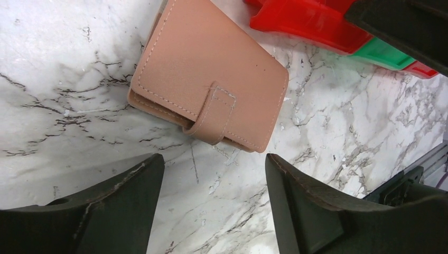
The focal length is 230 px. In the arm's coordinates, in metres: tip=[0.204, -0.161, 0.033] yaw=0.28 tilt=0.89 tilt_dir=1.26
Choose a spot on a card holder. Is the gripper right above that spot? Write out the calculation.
Card holder: at (209, 83)
Where the gripper would land: (197, 151)
Offset right in the image ≈ -0.005 m, after correcting for the viewing angle (in raw pixels, the point is right of the landing spot)
Offset up in the image ≈ 0.048 m
Image right, in the arm's axes = (cos(yaw), sin(yaw)) = (cos(0.28), sin(0.28)) = (0.961, 0.276)
Image up, in the arm's axes = (-sin(yaw), cos(yaw)) = (-0.276, 0.961)
Move = offset right × image right + offset up × image up = -0.005 × (0.961, 0.276) + 0.048 × (-0.276, 0.961) = (-0.018, 0.045) m
Target = tip + move = (0.204, -0.161) + (-0.018, 0.045) = (0.186, -0.116) m
Distance to move = √((-0.018)² + 0.045²) = 0.048 m
Lined up (within 0.02 m)? 0.048 ≥ 0.02, so no
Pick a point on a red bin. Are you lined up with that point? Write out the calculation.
Red bin: at (308, 18)
Where the gripper would land: (197, 151)
Offset right in the image ≈ 0.064 m
Offset up in the image ≈ 0.092 m
Image right, in the arm's axes = (cos(yaw), sin(yaw)) = (cos(0.28), sin(0.28)) = (0.961, 0.276)
Image up, in the arm's axes = (-sin(yaw), cos(yaw)) = (-0.276, 0.961)
Move = offset right × image right + offset up × image up = 0.064 × (0.961, 0.276) + 0.092 × (-0.276, 0.961) = (0.036, 0.106) m
Target = tip + move = (0.204, -0.161) + (0.036, 0.106) = (0.240, -0.055) m
Distance to move = √(0.036² + 0.106²) = 0.112 m
Lined up (within 0.02 m)? 0.112 ≥ 0.02, so no
